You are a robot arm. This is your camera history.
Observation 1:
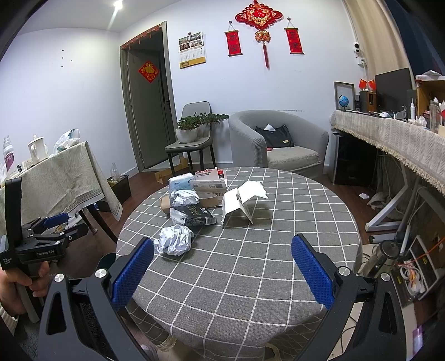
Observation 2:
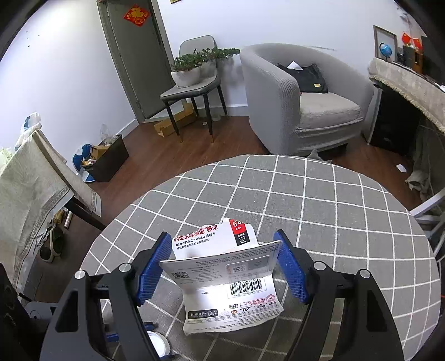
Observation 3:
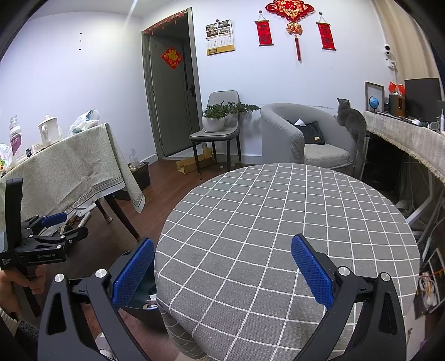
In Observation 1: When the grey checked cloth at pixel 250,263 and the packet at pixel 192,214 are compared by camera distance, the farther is the packet.
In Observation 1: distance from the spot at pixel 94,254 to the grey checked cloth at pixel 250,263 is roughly 48.4 inches
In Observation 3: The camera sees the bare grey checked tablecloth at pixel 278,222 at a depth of 10.3 inches.
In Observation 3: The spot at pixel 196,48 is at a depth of 56.9 inches.
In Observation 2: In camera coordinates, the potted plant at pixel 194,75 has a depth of 41.3 inches.
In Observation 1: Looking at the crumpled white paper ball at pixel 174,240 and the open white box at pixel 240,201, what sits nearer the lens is the crumpled white paper ball.
